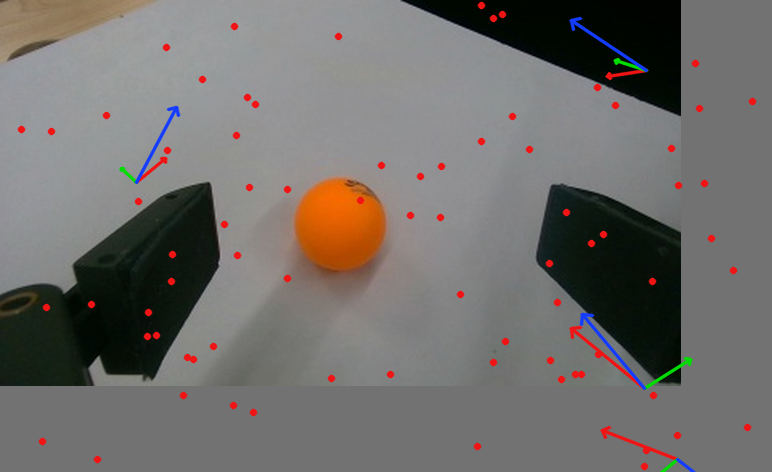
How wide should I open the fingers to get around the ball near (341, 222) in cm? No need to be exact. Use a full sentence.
The real width of the ball near (341, 222) is roughly 4 cm.

